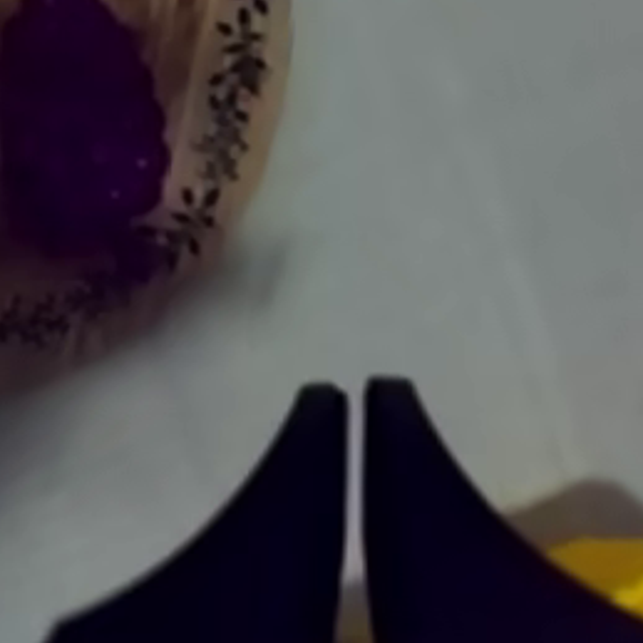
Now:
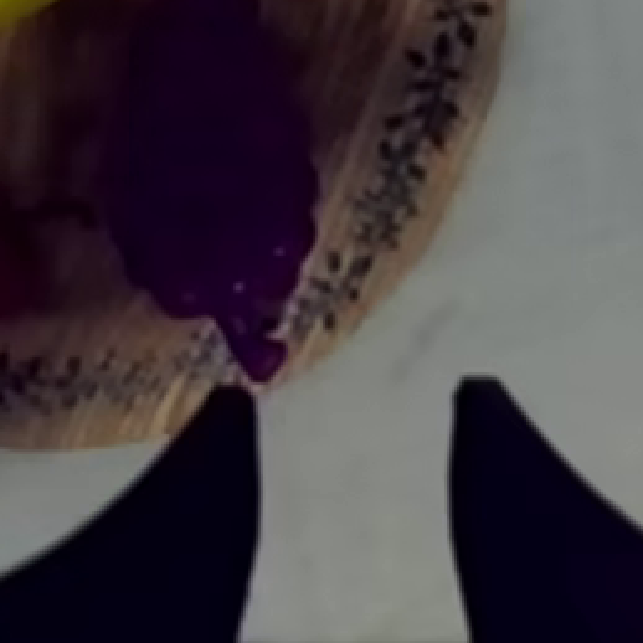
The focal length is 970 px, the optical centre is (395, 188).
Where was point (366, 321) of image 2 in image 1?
[223, 243]
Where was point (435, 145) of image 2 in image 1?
[252, 92]
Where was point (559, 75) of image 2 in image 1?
[341, 33]
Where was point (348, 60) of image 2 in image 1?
[173, 37]
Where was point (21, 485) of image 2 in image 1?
out of view
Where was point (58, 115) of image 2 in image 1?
out of view
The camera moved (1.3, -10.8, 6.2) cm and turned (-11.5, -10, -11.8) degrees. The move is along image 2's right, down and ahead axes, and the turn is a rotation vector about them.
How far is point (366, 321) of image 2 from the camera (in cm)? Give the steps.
In image 1: (223, 243)
Lens distortion: small
Corrected for the turn = (223, 243) rotated by (11.5, 10, 11.8) degrees = (405, 30)
Shift in y = 30 − 321 = -291 px
Pixels from centre = 30 − 188 = -158 px
Depth = (focal length × move down − pixels from centre × move ahead) / shift = (970 × (-10.8) − (-158) × 6.2) / (-291) = (-10476 − (-979.6)) / (-291) = -9496.4 / (-291) = 32.6 cm
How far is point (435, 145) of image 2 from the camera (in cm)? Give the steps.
In image 1: (252, 92)
Lens distortion: small
Corrected for the turn = (252, 92) rotated by (11.5, 10, 11.8) degrees = (463, -120)
Shift in y = -120 − 145 = -265 px
Pixels from centre = -120 − 188 = -308 px
Depth = (focal length × move down − pixels from centre × move ahead) / shift = (970 × (-10.8) − (-308) × 6.2) / (-265) = (-10476 − (-1909.6)) / (-265) = -8566.4 / (-265) = 32.3 cm
